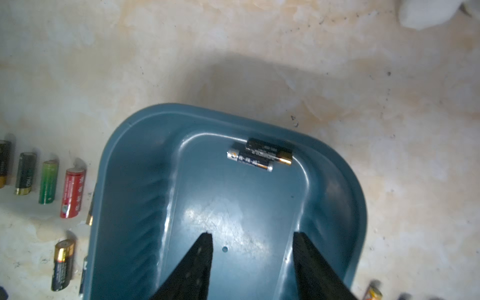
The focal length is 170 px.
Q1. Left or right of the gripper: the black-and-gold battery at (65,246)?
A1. left

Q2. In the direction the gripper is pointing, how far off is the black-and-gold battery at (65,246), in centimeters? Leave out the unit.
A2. 5.5

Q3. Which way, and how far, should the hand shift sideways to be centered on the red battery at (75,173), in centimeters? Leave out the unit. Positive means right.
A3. -17.4

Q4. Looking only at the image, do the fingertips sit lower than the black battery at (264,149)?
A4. yep

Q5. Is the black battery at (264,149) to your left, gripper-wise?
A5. nope

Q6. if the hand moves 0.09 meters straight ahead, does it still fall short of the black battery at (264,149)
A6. nope

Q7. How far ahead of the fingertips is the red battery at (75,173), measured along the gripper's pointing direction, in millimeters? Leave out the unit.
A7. 78

